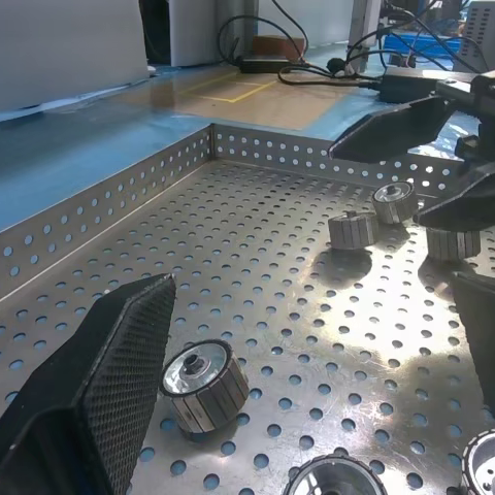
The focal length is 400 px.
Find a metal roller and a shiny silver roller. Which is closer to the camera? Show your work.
Metal roller: pixel (203, 381), depth ≈ 16.7 cm
Shiny silver roller: pixel (447, 246), depth ≈ 28.2 cm
Depths: 16.7 < 28.2
Answer: metal roller
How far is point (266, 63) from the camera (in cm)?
91.0
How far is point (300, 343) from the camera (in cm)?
22.0
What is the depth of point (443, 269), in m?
0.282
